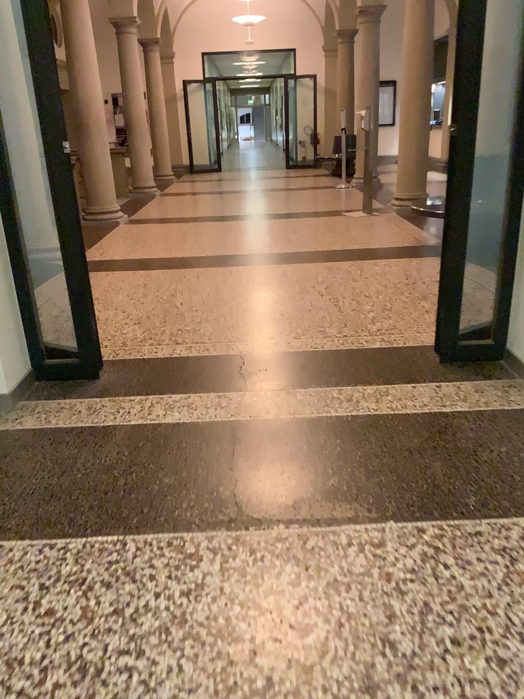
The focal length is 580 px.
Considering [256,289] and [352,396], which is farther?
[256,289]

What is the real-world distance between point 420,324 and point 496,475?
65.8 inches

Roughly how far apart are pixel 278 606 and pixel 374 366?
1.70 meters

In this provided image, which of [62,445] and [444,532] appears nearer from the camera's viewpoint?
[444,532]

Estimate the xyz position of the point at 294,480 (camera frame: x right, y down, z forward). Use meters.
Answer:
(0.12, 0.51, 2.12)

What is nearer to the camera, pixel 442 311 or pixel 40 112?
pixel 40 112

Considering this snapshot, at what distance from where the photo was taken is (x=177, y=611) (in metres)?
1.58

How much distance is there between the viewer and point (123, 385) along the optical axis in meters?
2.97

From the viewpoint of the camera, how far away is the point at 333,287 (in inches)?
177

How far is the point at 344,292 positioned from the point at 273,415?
6.41 ft

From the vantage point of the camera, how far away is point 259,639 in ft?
4.88

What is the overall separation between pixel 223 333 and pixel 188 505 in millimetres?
1737

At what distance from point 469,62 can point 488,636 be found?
7.77 ft

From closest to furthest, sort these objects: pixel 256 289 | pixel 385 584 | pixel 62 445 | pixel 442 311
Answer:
pixel 385 584, pixel 62 445, pixel 442 311, pixel 256 289

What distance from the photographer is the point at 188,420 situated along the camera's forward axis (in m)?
2.61

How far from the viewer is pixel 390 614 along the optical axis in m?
1.55

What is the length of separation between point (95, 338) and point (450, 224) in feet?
6.48

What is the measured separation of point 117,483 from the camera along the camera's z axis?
215 centimetres

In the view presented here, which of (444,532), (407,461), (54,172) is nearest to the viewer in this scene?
(444,532)

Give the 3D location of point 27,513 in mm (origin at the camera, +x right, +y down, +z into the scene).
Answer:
(-807, 593, 2012)

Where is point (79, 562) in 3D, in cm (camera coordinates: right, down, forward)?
(-55, 67, 177)

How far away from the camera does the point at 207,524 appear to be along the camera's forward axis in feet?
6.30

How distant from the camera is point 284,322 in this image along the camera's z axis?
3789 millimetres
